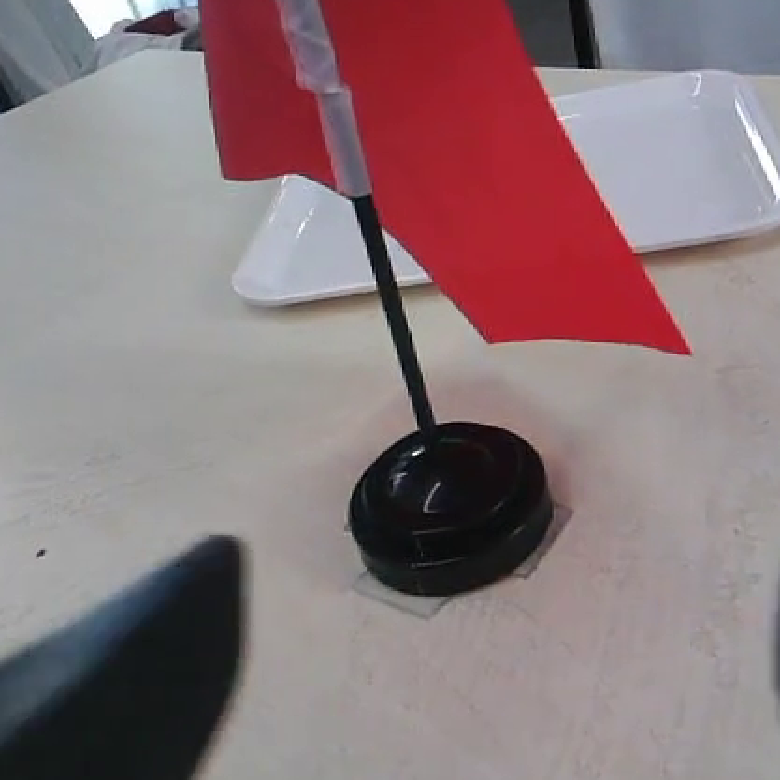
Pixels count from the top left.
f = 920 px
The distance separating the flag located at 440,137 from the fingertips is 15.4 centimetres.
